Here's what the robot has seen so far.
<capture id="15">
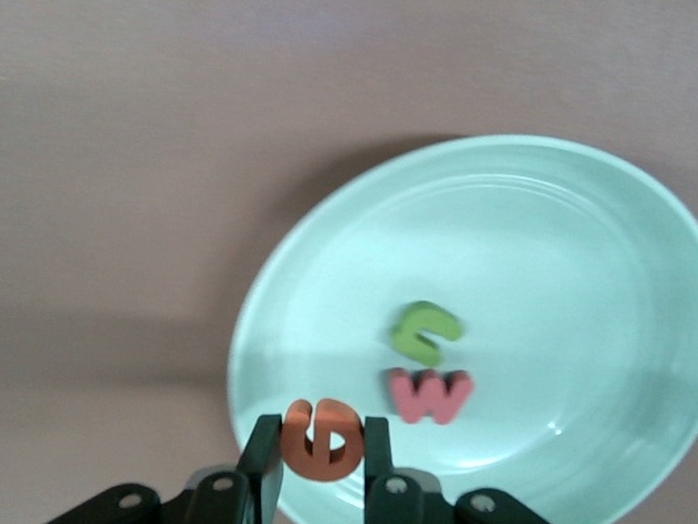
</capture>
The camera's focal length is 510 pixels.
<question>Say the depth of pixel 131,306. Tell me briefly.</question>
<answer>Depth: 20.7 cm.</answer>
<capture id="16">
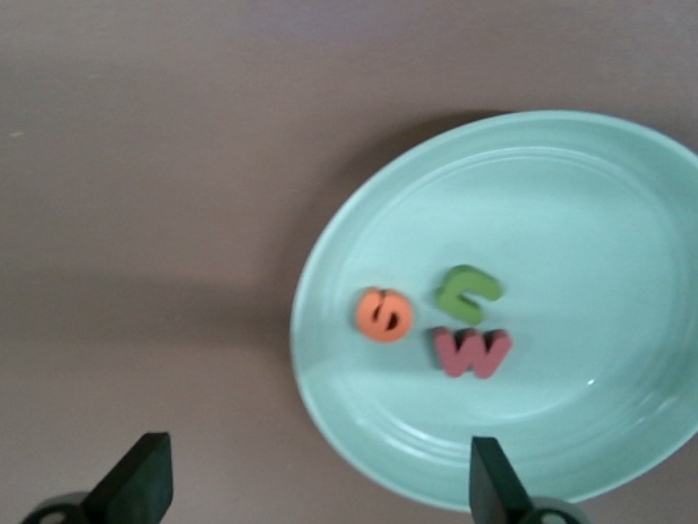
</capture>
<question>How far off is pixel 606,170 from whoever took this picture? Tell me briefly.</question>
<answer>About 20.6 cm.</answer>
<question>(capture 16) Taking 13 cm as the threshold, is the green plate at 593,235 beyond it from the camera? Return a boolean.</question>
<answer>True</answer>
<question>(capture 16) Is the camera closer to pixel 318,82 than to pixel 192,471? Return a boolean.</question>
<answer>True</answer>
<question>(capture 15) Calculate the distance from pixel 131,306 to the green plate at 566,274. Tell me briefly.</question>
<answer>About 18.0 cm.</answer>
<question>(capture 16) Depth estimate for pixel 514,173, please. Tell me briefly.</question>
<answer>About 21.0 cm from the camera.</answer>
